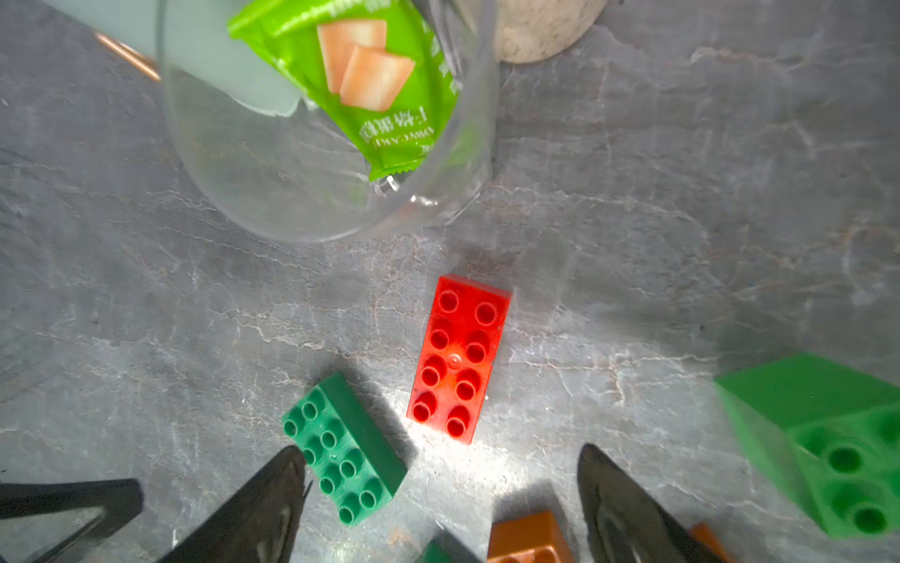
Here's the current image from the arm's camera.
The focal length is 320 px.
Determine the displacement, expressed in the gripper frame, that brings the fingertips to the long green brick @ column 354, row 462. Measure in centimetres. No need to be exact. 4 cm left, 5 cm down and 4 cm forward to get there.
Which way must you shift to be aligned with the orange brick @ column 526, row 540: left or right? Easy: right.
From the hand camera, give the orange brick @ column 526, row 540's vertical offset from the gripper centerline. Measure in centimetres. No need to be exact. Go 7 cm down.
